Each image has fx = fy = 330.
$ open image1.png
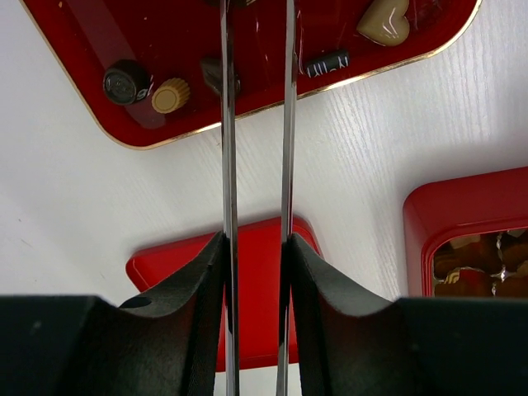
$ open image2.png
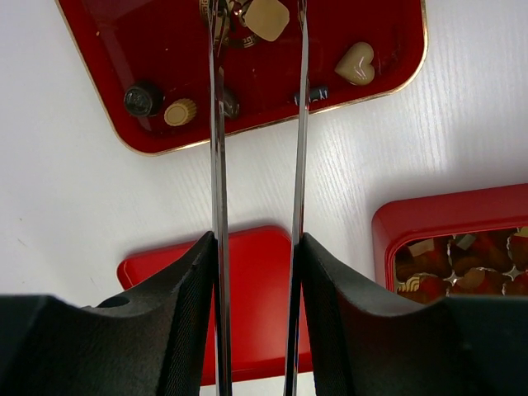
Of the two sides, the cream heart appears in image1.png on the right.
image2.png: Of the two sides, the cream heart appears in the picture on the right.
